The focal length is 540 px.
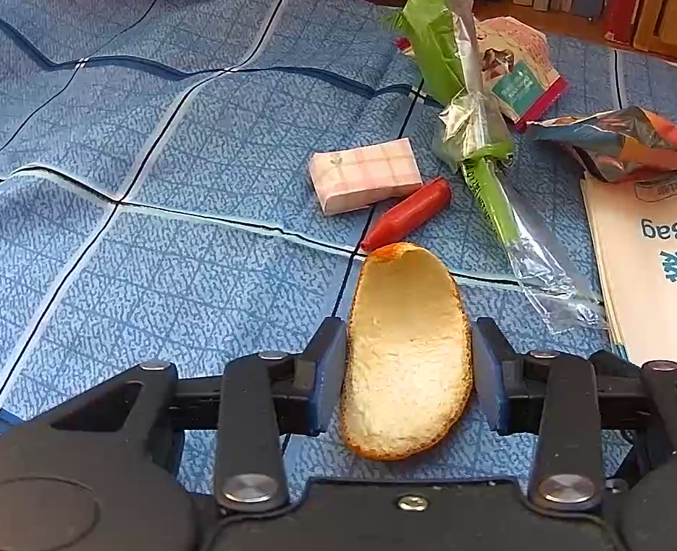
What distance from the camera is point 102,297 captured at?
0.190m

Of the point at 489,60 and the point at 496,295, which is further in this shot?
the point at 489,60

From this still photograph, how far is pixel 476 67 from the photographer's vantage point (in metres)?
0.212

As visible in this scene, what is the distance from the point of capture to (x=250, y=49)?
0.297 m

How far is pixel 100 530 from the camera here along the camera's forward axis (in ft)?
0.182

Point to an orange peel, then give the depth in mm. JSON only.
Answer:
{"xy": [407, 360], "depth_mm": 148}

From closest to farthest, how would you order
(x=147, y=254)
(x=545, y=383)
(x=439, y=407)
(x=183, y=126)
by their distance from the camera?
(x=545, y=383) < (x=439, y=407) < (x=147, y=254) < (x=183, y=126)

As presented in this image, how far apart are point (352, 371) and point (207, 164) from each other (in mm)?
129

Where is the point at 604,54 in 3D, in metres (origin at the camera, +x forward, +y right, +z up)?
(0.283, 0.162, 0.134)

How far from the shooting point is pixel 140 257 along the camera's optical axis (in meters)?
0.201

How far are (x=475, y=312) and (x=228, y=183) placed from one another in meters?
0.116

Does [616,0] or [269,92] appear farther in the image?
[616,0]

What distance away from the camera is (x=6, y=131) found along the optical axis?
262mm

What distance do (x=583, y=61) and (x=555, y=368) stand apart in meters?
0.257

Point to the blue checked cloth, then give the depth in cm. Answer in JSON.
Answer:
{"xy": [54, 150], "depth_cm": 23.0}

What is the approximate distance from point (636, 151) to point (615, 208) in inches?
1.00

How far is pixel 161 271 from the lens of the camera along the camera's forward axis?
0.196m

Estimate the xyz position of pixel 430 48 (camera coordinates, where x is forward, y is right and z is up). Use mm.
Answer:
(213, 38, 96)

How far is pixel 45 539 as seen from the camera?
53mm
